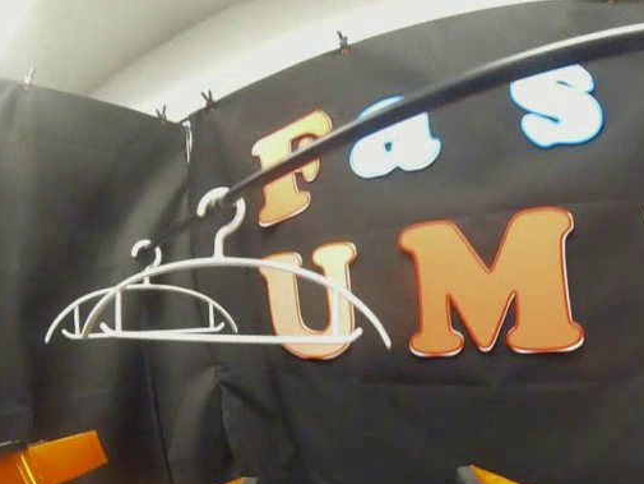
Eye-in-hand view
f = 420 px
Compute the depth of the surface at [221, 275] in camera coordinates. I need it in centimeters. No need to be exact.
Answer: approx. 122 cm
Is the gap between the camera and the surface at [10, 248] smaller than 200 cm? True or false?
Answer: true
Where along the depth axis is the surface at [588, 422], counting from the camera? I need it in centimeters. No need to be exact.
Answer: approx. 60 cm
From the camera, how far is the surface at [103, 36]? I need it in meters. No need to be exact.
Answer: approx. 2.10 m
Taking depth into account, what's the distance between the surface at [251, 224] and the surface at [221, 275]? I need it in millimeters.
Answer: approx. 200 mm
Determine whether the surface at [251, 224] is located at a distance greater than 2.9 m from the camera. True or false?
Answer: false
